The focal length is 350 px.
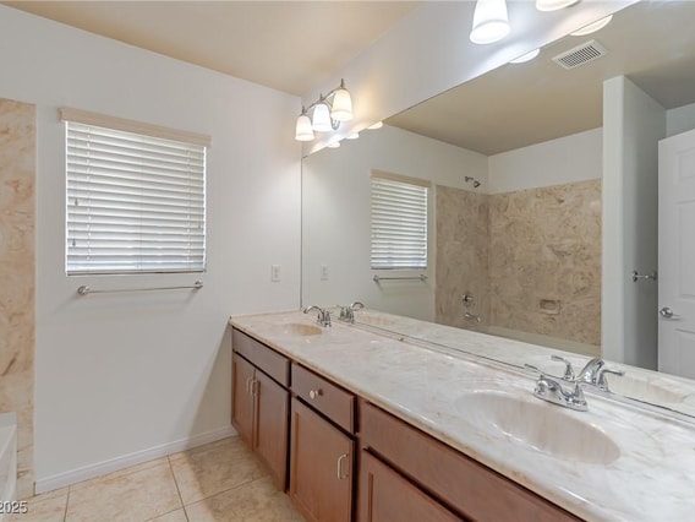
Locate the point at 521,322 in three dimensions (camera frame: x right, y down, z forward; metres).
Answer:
(0.70, 0.25, 1.40)

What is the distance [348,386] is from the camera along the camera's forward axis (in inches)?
49.5

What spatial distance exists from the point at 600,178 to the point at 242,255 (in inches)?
80.9

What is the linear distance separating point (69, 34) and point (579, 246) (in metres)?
2.66

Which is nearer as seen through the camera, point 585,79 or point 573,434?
point 573,434

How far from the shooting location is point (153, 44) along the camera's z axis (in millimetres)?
2057

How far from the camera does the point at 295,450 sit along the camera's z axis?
1590 millimetres

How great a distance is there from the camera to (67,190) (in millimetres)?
1902

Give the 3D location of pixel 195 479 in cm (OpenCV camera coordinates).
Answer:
(-85, 122, 197)

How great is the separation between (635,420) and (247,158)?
2.43 metres

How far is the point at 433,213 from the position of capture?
1792 mm

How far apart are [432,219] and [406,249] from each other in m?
0.24

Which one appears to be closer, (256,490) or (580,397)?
(580,397)

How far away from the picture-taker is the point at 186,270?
225 cm

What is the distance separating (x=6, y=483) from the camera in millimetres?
1638

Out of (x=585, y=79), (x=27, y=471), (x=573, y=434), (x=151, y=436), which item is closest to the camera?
(x=573, y=434)

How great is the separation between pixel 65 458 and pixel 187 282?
3.64ft

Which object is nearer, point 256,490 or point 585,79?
point 585,79

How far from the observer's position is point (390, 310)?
2.04m

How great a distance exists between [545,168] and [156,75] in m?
2.22

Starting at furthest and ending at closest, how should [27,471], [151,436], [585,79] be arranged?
[151,436], [27,471], [585,79]

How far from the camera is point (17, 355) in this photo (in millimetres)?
1785

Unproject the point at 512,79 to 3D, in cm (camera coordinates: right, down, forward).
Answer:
(65, -72, 139)
